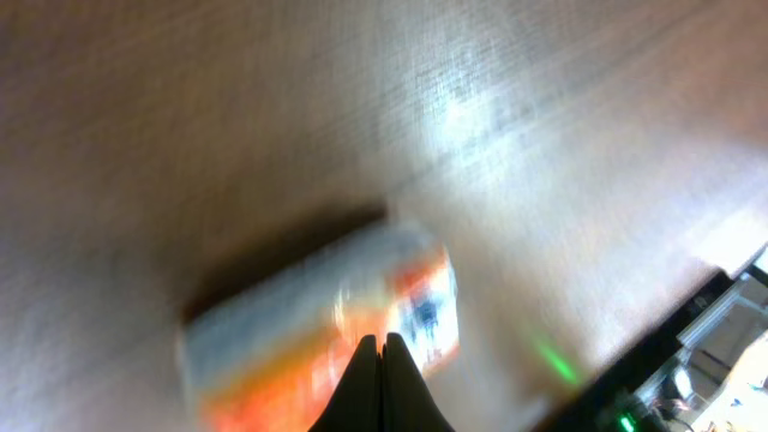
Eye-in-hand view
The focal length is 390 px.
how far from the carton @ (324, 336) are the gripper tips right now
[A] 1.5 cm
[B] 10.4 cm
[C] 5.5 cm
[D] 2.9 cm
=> A
